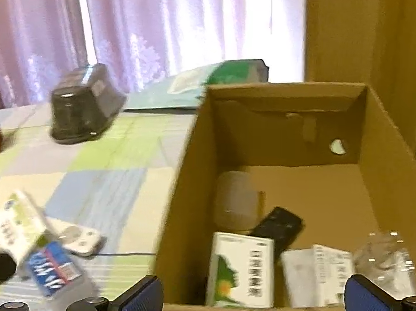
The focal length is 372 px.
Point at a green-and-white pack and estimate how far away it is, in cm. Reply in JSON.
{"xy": [242, 275], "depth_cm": 32.6}
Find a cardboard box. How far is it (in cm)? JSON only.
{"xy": [182, 205], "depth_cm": 31.8}
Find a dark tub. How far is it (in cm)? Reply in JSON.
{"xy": [82, 107], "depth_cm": 60.1}
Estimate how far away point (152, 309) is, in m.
0.115
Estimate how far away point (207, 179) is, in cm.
43.2
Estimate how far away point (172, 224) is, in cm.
28.2
